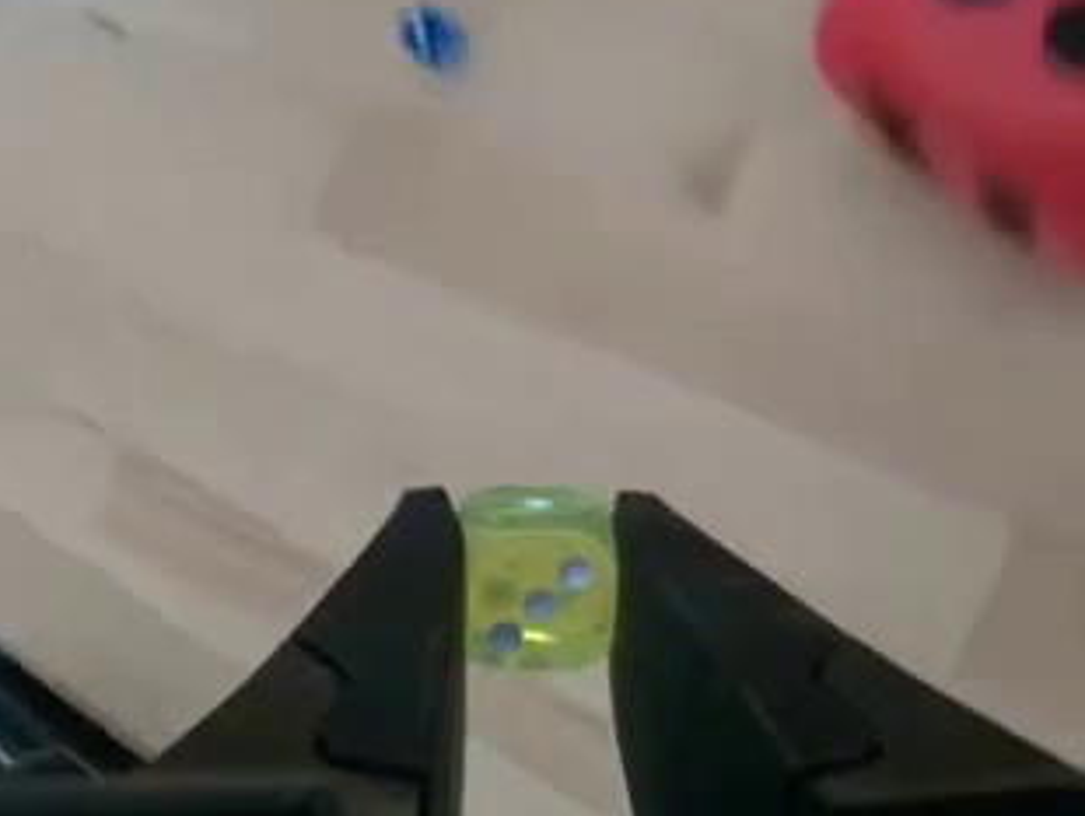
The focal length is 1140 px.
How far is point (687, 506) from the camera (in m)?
0.30
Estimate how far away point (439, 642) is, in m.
0.07
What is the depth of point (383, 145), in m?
0.36
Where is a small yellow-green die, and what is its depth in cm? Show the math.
Pixel: (537, 530)
Opposite edges: (534, 489), (544, 668)
Size in the image = sqrt((544 - 534)^2 + (668 - 489)^2) = 179 px
Actual size ≈ 1.7 cm
Distance from the camera = focal length * actual size / size in the image = 1140 * 1.7 / 179 = 10.8 cm
